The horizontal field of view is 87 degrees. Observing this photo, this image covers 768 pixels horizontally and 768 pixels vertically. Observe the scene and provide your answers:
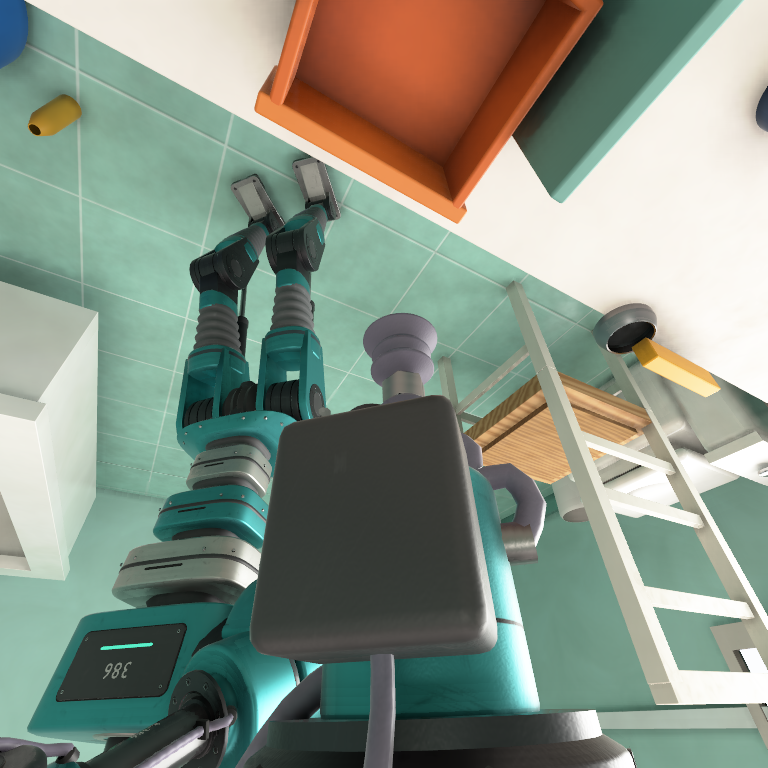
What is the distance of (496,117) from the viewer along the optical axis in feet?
0.83

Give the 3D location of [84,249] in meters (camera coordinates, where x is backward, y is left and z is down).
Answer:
(-1.373, 1.027, -0.461)

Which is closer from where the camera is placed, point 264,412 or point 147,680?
point 147,680

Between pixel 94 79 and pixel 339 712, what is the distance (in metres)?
1.45

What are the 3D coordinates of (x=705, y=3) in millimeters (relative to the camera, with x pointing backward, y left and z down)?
(-161, -129, -153)

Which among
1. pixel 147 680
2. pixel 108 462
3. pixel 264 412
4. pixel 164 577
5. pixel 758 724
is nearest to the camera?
pixel 147 680

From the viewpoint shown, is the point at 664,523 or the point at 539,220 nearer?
the point at 539,220

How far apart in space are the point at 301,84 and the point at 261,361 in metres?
0.57

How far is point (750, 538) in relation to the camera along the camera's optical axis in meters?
1.93

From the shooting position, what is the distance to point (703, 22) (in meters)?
0.16

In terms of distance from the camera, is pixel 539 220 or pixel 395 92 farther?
pixel 539 220

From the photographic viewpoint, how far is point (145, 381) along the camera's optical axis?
1.90 meters

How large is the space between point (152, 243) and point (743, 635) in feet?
9.64

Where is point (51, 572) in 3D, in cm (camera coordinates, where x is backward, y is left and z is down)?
(-204.4, 169.7, 96.2)

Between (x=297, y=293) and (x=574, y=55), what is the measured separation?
2.175 ft

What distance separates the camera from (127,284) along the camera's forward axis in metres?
1.49

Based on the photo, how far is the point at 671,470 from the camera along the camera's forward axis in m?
1.25

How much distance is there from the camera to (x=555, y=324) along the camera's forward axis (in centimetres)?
168.7

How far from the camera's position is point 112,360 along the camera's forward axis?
178.9cm

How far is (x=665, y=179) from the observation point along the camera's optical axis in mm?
355

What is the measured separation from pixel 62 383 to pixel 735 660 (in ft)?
9.61

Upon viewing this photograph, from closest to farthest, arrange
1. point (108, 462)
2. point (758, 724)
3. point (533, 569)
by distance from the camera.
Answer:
point (758, 724) → point (108, 462) → point (533, 569)

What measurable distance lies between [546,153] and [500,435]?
126.1 cm
